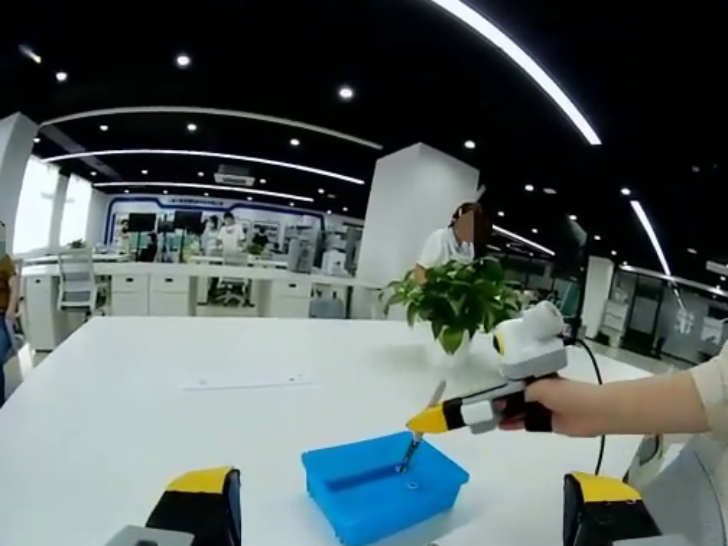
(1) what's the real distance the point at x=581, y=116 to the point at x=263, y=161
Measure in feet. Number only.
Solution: 14.6
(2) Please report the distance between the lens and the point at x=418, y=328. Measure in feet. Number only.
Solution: 4.4
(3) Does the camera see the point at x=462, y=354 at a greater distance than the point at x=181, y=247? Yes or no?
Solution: no
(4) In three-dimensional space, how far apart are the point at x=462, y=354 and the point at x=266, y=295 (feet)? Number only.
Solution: 7.8
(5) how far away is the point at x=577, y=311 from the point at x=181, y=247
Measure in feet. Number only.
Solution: 17.9
